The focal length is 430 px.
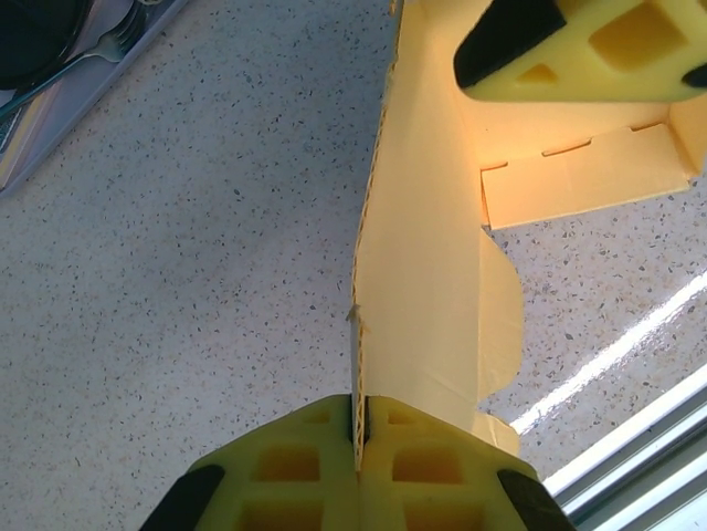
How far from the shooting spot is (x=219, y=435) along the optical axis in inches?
13.20

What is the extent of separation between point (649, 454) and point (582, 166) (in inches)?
7.49

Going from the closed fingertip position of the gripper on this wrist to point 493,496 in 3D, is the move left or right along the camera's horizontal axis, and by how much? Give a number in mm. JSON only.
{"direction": "right", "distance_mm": 17}

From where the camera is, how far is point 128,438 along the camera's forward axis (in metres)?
0.35

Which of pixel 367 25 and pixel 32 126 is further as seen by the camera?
pixel 32 126

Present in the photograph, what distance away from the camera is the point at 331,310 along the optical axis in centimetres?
31.4

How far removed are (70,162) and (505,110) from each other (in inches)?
13.63

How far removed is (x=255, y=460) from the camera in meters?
0.07

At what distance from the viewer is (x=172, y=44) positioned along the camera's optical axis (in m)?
0.34

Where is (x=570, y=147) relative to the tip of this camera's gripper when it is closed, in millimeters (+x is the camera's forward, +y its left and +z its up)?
(137, -116, 97)

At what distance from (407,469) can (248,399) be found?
0.934ft

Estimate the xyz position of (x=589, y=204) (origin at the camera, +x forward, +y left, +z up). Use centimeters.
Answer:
(22.5, -12.4, 3.2)

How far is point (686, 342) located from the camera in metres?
0.27

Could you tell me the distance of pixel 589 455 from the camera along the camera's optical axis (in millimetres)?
279

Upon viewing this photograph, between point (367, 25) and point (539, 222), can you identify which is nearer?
point (539, 222)

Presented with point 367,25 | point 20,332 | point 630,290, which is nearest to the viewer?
point 630,290

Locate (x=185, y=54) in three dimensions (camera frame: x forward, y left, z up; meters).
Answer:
(0.334, 0.132, 0.164)

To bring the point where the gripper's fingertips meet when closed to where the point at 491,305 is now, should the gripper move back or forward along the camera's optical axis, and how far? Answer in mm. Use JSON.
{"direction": "forward", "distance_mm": 162}

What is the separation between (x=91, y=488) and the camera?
1.186 feet

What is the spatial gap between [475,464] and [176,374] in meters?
0.33

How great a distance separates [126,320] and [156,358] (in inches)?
1.62

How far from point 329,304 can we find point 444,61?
0.603ft

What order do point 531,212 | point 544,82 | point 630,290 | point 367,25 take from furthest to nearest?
point 367,25 → point 630,290 → point 531,212 → point 544,82

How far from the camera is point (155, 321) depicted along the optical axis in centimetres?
34.5

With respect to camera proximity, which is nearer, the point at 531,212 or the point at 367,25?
the point at 531,212

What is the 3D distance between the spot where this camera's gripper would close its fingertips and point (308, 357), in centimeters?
23.0

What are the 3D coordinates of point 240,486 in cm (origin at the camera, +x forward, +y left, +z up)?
(5.8, 1.5, -3.0)
